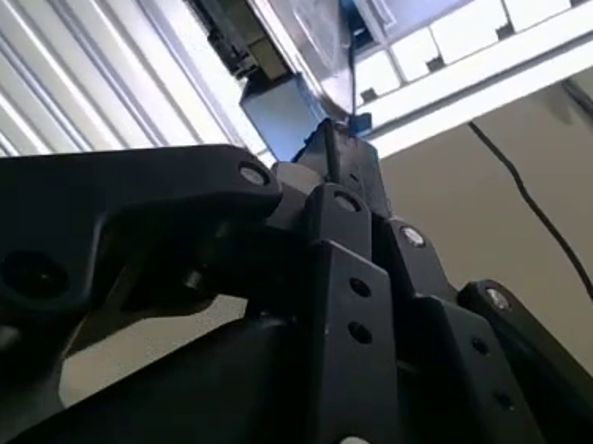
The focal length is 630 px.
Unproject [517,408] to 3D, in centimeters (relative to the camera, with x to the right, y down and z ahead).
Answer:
(3.0, 2.5, 8.5)

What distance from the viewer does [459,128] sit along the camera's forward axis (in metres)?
1.235

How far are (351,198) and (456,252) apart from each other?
1.304m

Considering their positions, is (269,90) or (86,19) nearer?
(269,90)

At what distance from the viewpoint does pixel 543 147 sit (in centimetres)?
122.7

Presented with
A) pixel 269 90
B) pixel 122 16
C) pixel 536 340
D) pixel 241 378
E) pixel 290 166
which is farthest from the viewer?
pixel 122 16

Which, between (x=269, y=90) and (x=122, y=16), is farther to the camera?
(x=122, y=16)

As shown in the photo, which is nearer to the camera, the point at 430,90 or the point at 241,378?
the point at 241,378

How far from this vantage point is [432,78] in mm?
334

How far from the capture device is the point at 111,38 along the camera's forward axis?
32.7cm

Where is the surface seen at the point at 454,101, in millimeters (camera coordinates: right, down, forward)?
(88, -66, 341)

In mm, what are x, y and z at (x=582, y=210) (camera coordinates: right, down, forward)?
(601, -23, 1292)

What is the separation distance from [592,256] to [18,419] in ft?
4.753

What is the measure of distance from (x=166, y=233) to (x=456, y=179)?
1.239 meters

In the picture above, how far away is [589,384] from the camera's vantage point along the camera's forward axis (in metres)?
0.105

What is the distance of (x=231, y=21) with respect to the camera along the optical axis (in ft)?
0.543

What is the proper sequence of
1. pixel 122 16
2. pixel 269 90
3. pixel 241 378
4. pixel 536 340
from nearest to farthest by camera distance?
pixel 241 378
pixel 536 340
pixel 269 90
pixel 122 16

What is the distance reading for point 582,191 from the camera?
49.87 inches

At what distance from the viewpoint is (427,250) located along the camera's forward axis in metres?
0.127

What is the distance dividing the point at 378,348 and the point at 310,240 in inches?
1.07

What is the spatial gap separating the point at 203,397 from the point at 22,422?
19mm

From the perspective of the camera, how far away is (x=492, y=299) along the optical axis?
117 mm

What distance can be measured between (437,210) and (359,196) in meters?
1.238
